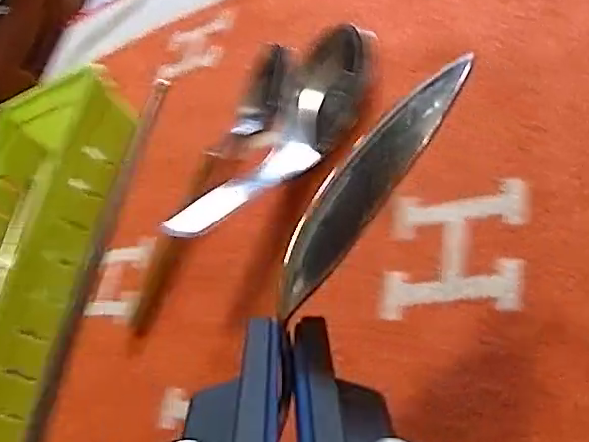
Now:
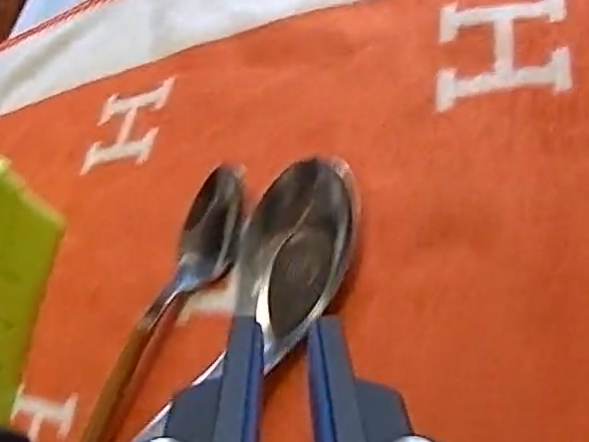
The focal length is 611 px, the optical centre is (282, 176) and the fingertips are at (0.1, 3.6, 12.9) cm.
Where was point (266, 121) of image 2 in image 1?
[304, 22]
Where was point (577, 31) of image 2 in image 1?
out of view
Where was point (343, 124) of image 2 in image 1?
[360, 11]
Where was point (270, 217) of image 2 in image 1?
[312, 60]
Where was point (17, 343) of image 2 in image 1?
[100, 208]
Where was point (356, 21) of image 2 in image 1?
out of view
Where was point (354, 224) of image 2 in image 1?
[368, 60]
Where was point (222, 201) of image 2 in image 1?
[271, 69]
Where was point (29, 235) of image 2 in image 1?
[113, 127]
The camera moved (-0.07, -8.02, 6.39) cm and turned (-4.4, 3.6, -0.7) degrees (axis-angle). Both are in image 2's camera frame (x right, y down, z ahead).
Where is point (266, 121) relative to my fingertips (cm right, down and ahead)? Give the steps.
Same point in image 1: (304, 22)
Lens distortion: small
With the camera's turn undone = (304, 22) rotated by (4.4, -3.6, 0.7) degrees = (268, -29)
Shift in y = -29 - 121 = -150 px
Pixels from centre = -29 - 176 = -205 px
Depth = (focal length * move down - pixels from centre * move ahead) / shift = (611 * (-8.02) - (-205) * 6.39) / (-150) = (-4900.22 - (-1309.95)) / (-150) = -3590.27 / (-150) = 23.9 cm
Right of the camera = (x - centre x) * depth / focal length = (266 - 282) * 23.9 / 611 = -0.6 cm
Down from the camera = (y - centre y) * depth / focal length = (121 - 176) * 23.9 / 611 = -2.2 cm
From the fingertips = (right, down, depth) - fingertips = (-0.6, -2.2, 23.9) - (0.1, 3.6, 12.9) = (-0.7, -5.8, 11.0) cm
Between the fingers? no
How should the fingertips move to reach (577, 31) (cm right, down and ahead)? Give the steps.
Same point in image 1: out of view, so can't triangulate
Estimated depth ≈ 17.6 cm
Right of the camera ≈ 9.5 cm
Down from the camera ≈ -4.7 cm
From the fingertips = (right, down, depth) - fingertips = (9.5, -4.7, 17.6) - (0.1, 3.6, 12.9) = (9.4, -8.3, 4.7) cm
Between the fingers? no
